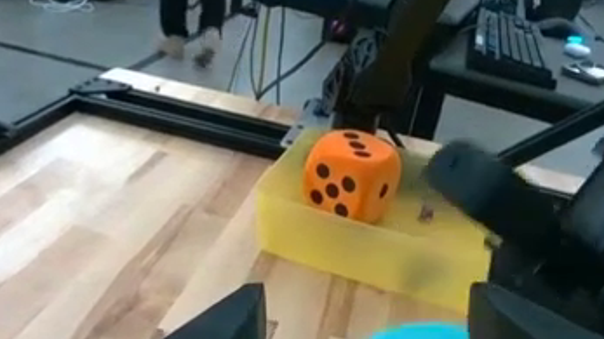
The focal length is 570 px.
Estimate the real-world distance between the orange die at pixel (x=352, y=172) and the spot at (x=53, y=21). (Unit: feet)
Answer:
Approximately 13.0 feet
Estimate the true distance between the spot at (x=77, y=70) and the spot at (x=317, y=225). (Unit: feet)
Answer:
Approximately 10.3 feet
I want to know how far the spot at (x=77, y=70) is from the camera. (Unit: feet)
Answer:
Approximately 10.8 feet
Which of the two, the orange die at pixel (x=352, y=172) or the spot at (x=16, y=77), is further from the camera?
Answer:
The spot at (x=16, y=77)
Measure how far the spot at (x=300, y=11) and the spot at (x=28, y=61) are from each other. (Unit: feet)
Answer:
Approximately 8.9 feet
Tell me which of the spot at (x=300, y=11) and the spot at (x=317, y=225) sits nearer to the lens.
Answer:
The spot at (x=317, y=225)
the depth at the spot at (x=53, y=21)? (Unit: feet)
Answer:
Approximately 13.1 feet
